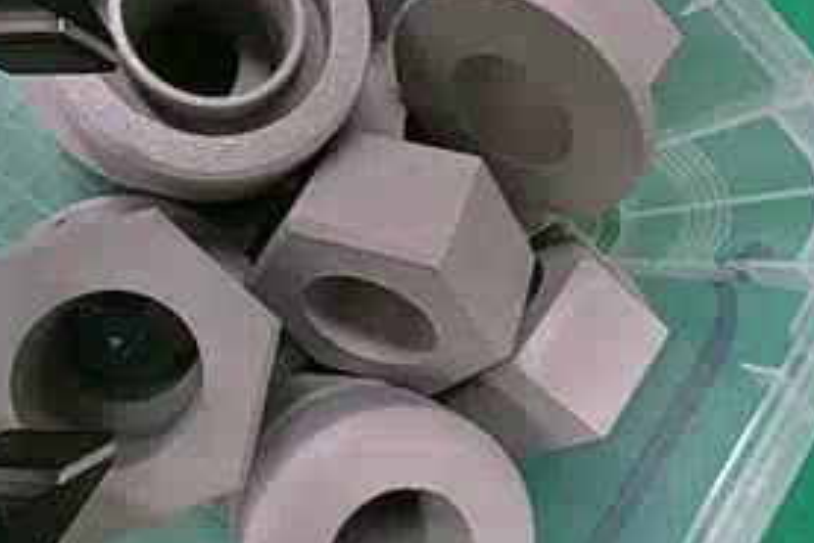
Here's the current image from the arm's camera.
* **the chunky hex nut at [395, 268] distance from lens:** 0.193 m
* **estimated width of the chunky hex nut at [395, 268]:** 0.084 m
